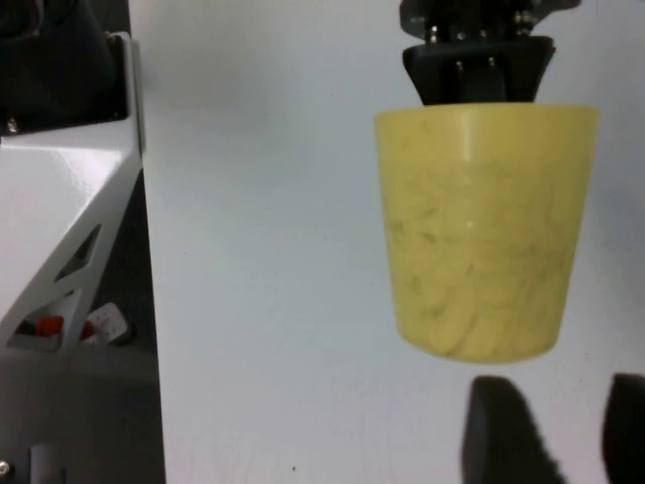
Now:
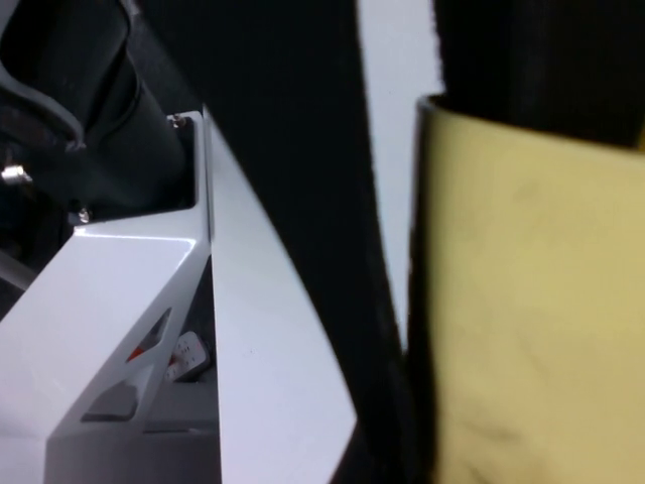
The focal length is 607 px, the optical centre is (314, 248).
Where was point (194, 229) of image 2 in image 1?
[124, 141]
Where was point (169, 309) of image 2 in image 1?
[98, 226]
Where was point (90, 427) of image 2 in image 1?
[16, 353]
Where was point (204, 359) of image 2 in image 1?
[125, 330]
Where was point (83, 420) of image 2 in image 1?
[8, 345]
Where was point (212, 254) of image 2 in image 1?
[143, 167]
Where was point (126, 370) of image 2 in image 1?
[54, 292]
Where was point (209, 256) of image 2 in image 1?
[140, 170]
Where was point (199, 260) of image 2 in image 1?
[128, 177]
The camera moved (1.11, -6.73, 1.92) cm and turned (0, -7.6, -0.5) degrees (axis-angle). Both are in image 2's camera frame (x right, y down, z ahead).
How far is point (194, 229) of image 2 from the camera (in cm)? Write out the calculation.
Same point in image 1: (124, 141)
Lens distortion: small
Without the rotation = (124, 141) rotated by (0, 7.6, 0.5) degrees = (210, 143)
Parallax in y = 143 − 229 = -86 px
Pixels from centre = 143 − 248 = -105 px
Depth = (focal length × move down − pixels from centre × move ahead) ÷ parallax = (607 × (-6.73) − (-105) × 1.92) ÷ (-86) = (-4085.11 − (-201.6)) ÷ (-86) = -3883.51 ÷ (-86) = 45.2 cm
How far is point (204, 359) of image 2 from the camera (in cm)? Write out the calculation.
Same point in image 1: (125, 330)
Lens distortion: small
Without the rotation = (125, 330) rotated by (0, 7.6, 0.5) degrees = (210, 326)
Parallax in y = 326 − 359 = -33 px
Pixels from centre = 326 − 248 = 78 px
Depth = (focal length × move down − pixels from centre × move ahead) ÷ parallax = (607 × (-6.73) − 78 × 1.92) ÷ (-33) = (-4085.11 − 149.76) ÷ (-33) = -4234.87 ÷ (-33) = 128.3 cm
